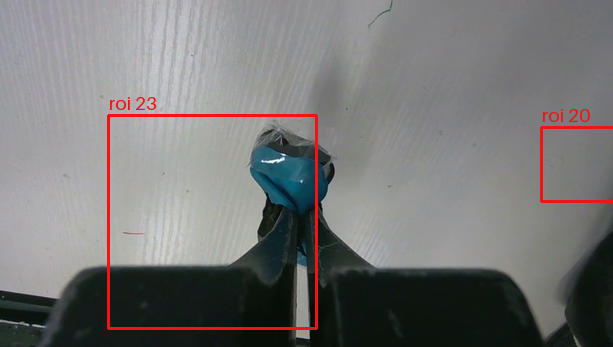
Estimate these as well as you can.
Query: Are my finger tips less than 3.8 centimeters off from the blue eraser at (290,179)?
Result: yes
